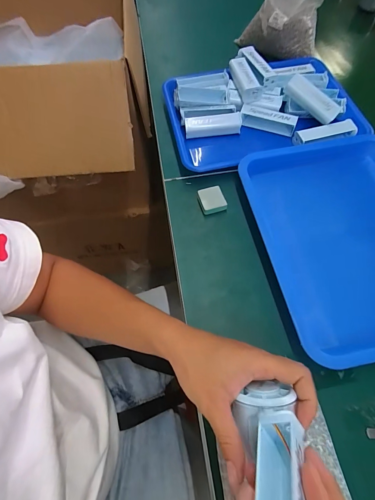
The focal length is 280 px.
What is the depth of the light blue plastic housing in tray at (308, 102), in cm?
49.0
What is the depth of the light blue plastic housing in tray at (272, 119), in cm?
51.1
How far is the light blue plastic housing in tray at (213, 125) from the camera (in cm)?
51.2
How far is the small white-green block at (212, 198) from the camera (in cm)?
44.5
